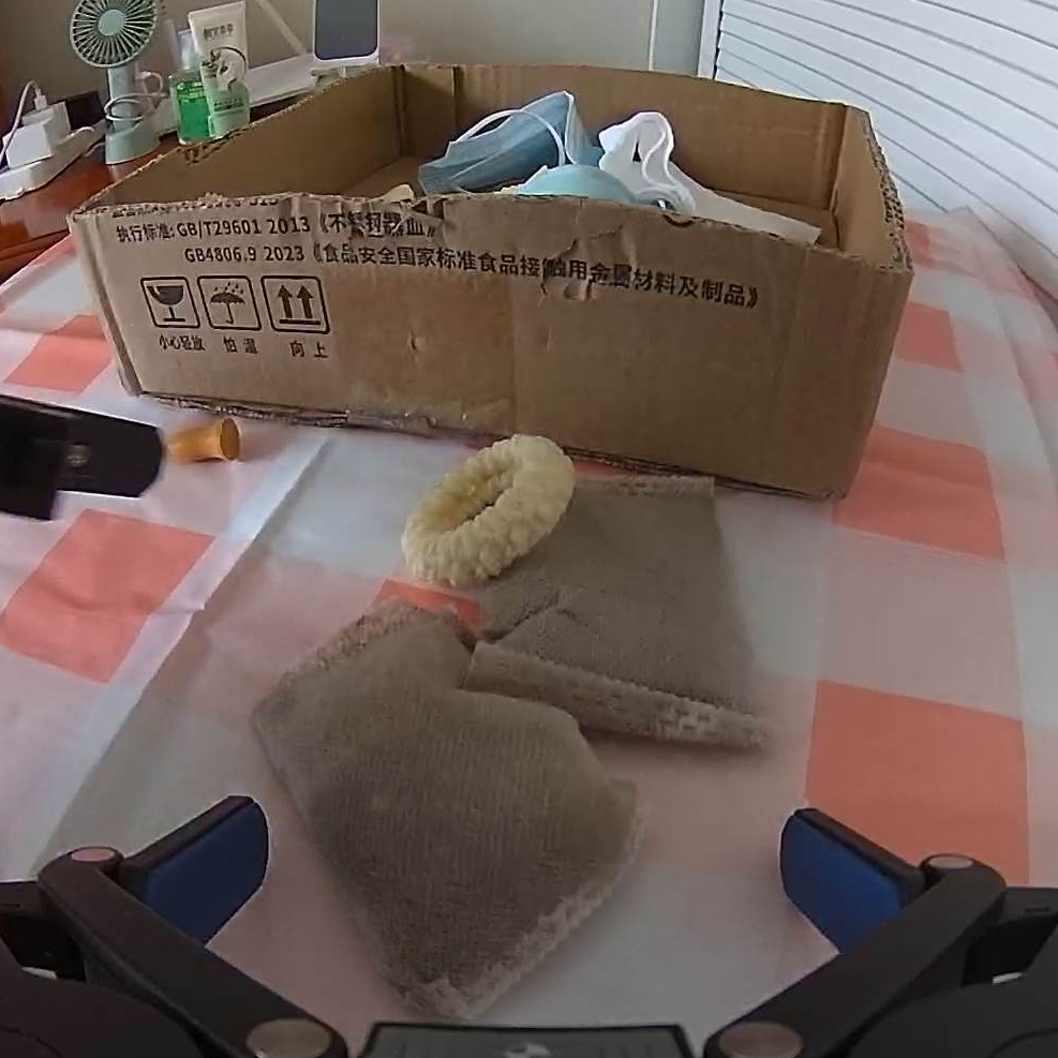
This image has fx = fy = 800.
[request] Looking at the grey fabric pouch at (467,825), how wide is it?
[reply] Approximately 5.4 cm
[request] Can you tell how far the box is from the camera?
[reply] Approximately 20.5 cm
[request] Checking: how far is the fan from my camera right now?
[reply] Approximately 55.3 cm
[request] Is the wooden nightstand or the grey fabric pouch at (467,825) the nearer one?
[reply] The grey fabric pouch
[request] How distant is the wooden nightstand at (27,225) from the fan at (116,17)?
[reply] Approximately 25.2 cm
